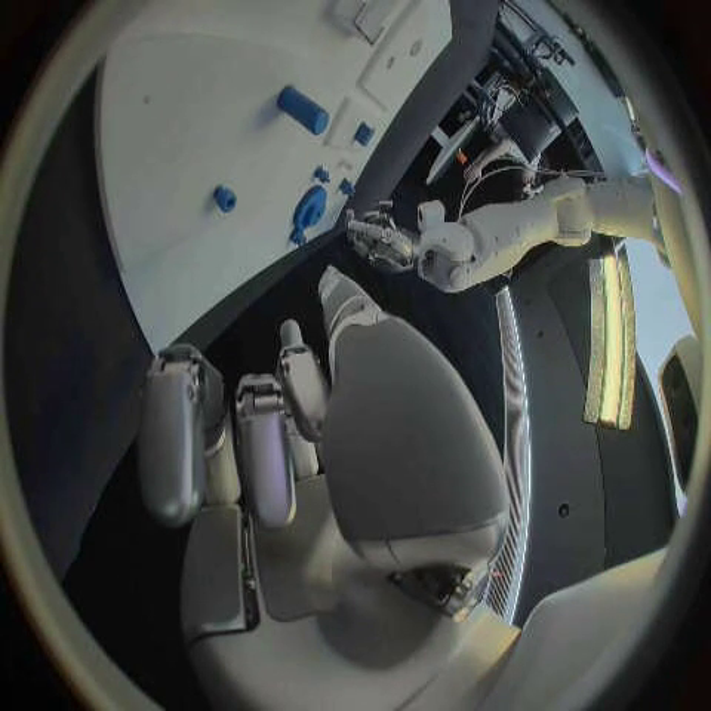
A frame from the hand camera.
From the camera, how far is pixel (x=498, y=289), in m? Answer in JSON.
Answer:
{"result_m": 2.263}
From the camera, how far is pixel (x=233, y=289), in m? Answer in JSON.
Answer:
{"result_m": 0.230}
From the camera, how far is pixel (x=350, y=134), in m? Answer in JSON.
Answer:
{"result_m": 0.191}
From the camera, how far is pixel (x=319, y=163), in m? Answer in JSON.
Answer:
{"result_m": 0.202}
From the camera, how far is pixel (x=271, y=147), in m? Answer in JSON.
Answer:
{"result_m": 0.121}
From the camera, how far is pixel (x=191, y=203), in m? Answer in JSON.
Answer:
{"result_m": 0.093}
